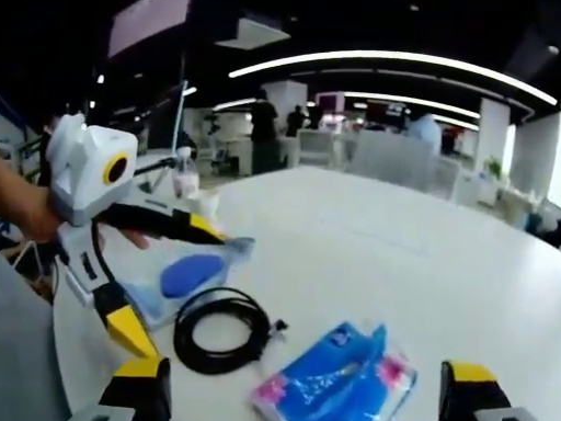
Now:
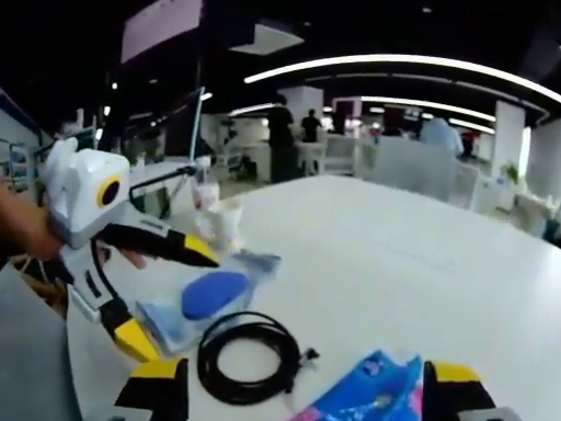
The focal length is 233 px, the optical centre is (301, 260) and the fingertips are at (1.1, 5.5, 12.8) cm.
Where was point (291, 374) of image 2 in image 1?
[261, 344]
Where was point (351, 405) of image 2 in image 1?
[318, 373]
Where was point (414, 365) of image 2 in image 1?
[379, 334]
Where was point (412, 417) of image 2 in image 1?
[380, 386]
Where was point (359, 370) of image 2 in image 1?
[328, 340]
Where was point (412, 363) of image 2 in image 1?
[377, 332]
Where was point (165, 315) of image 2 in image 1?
[145, 294]
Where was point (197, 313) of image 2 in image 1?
[175, 291]
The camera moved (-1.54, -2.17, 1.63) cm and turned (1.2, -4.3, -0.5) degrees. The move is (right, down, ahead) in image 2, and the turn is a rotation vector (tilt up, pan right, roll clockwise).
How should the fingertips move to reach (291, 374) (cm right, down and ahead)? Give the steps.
In image 1: (261, 344)
Lens distortion: too large to triangulate
Depth by eye ≈ 20.7 cm
Right of the camera ≈ -1.0 cm
Down from the camera ≈ 11.1 cm
Offset = (right, down, depth) - fingertips = (-1.0, 11.1, 20.7) - (1.1, 5.5, 12.8) = (-2.1, 5.6, 7.9) cm
Would the fingertips close on that exact spot? no
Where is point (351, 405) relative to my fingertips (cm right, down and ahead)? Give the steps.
In image 1: (318, 373)
Lens distortion: too large to triangulate
Depth by eye ≈ 17.5 cm
Right of the camera ≈ 4.4 cm
Down from the camera ≈ 12.9 cm
Offset = (right, down, depth) - fingertips = (4.4, 12.9, 17.5) - (1.1, 5.5, 12.8) = (3.3, 7.4, 4.7) cm
Would the fingertips close on that exact spot? no
